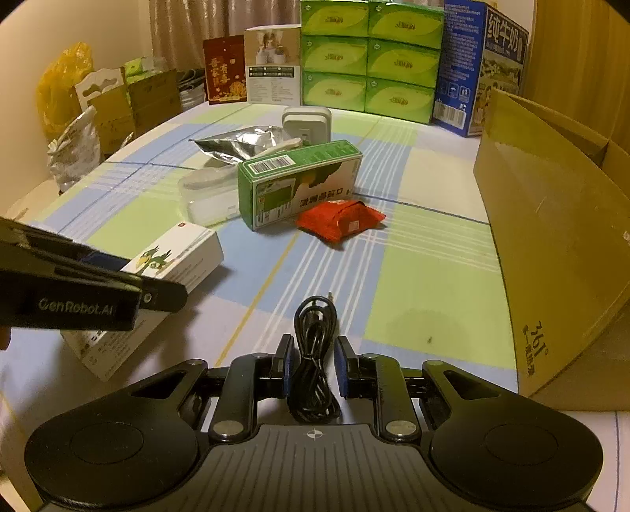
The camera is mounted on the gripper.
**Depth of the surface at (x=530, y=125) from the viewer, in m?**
0.165 m.

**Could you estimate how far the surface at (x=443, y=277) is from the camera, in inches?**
8.5 in.

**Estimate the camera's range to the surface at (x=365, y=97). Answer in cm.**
49.4 cm.

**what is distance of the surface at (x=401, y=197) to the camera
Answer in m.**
0.297 m.

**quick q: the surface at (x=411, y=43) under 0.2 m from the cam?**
No.

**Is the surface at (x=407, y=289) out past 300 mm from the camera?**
No.

